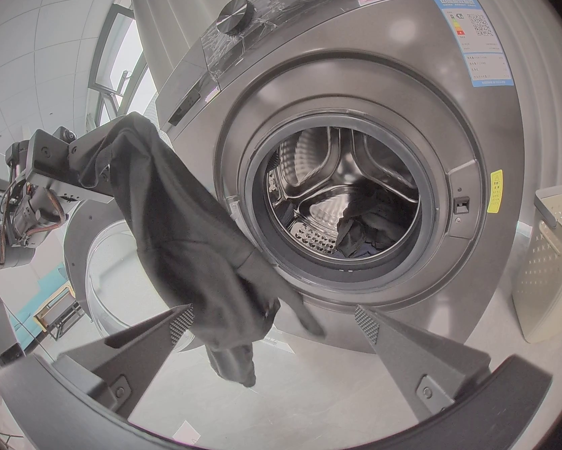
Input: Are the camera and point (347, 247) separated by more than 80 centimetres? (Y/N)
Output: N
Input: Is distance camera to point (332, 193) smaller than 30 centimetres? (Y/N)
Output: N
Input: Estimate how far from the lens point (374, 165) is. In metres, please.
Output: 0.434 metres
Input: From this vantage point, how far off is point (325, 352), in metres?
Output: 0.493 metres
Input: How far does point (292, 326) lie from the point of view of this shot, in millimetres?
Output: 535 millimetres
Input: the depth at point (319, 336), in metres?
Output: 0.486 metres
